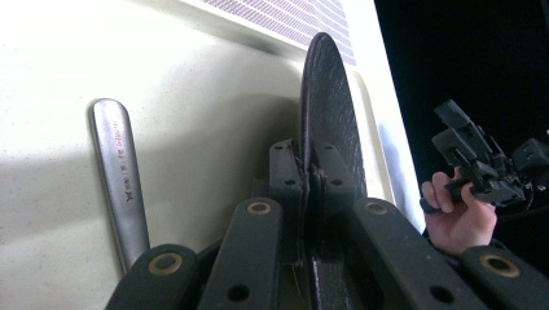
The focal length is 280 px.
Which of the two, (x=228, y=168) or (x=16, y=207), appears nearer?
(x=16, y=207)

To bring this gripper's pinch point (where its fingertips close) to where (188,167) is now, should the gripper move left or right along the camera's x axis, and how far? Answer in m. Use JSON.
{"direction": "left", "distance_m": 0.049}

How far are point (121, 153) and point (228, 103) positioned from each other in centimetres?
6.7

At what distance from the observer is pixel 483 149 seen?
13.26 inches

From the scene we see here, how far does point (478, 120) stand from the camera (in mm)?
1003

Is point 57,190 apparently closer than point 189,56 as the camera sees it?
Yes

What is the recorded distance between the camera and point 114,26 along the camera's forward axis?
0.361 ft

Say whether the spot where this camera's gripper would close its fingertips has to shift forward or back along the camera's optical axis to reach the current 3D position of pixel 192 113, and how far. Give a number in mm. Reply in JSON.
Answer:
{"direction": "forward", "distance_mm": 22}

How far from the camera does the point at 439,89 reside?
106.6 centimetres

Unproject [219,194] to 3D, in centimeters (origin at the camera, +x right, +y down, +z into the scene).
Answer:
(-2.7, 2.0, 14.0)

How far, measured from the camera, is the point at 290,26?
238 mm

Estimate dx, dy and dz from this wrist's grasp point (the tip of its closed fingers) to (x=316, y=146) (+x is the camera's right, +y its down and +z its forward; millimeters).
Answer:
(6, -10, -2)

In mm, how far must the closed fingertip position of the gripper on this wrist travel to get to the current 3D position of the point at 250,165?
55

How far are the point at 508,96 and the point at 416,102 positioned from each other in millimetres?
284

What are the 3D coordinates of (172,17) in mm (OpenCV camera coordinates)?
(-47, -65, 131)

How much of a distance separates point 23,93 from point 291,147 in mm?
93

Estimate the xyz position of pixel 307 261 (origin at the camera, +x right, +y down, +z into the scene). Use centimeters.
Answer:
(1.0, 3.3, 8.7)

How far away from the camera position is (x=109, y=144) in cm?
10.0

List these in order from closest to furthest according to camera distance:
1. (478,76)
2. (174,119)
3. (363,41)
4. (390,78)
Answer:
(174,119), (363,41), (390,78), (478,76)

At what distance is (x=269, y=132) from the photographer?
7.20 inches

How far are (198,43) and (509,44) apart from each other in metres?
1.183

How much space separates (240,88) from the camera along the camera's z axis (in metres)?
0.166

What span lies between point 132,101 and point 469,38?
1.232 m

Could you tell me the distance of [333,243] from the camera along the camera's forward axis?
0.274ft

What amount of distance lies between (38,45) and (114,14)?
0.033 metres

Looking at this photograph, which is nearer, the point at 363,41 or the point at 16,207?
the point at 16,207

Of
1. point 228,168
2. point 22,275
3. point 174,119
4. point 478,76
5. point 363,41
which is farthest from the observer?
point 478,76
